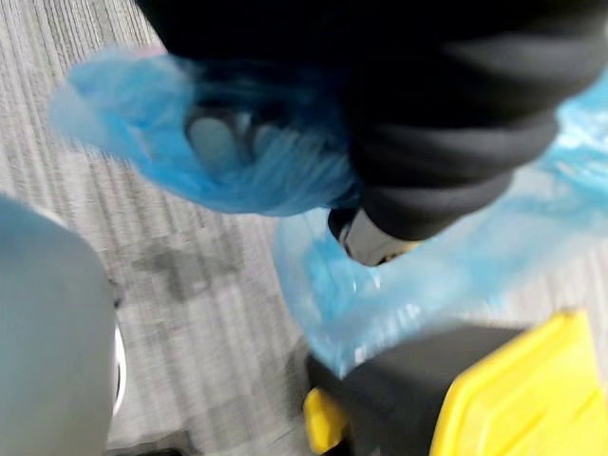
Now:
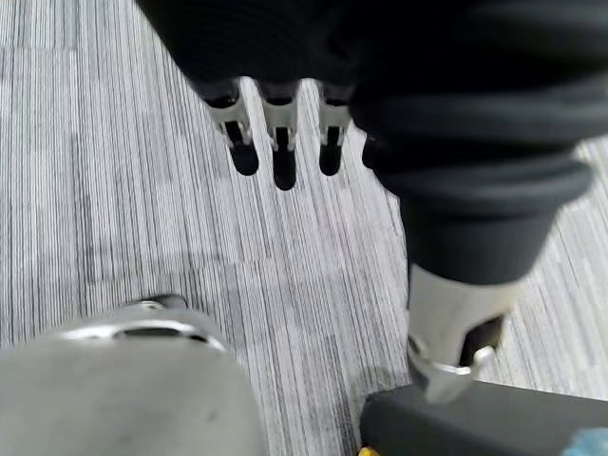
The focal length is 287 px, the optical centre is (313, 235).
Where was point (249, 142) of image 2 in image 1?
moved
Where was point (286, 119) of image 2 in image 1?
moved
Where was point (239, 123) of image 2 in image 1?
moved
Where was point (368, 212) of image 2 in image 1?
hidden
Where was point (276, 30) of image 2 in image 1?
moved
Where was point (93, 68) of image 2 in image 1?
out of view
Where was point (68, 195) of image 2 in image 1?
out of view
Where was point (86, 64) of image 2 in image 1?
out of view
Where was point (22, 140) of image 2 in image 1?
out of view
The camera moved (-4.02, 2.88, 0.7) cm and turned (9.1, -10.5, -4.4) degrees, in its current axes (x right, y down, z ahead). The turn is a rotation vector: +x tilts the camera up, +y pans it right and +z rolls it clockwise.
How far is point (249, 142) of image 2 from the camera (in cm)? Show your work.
Match in image 1: it moved, so can't triangulate
Depth ≈ 18.4 cm
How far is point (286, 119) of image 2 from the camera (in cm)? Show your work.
Match in image 1: it moved, so can't triangulate
Depth ≈ 16.5 cm
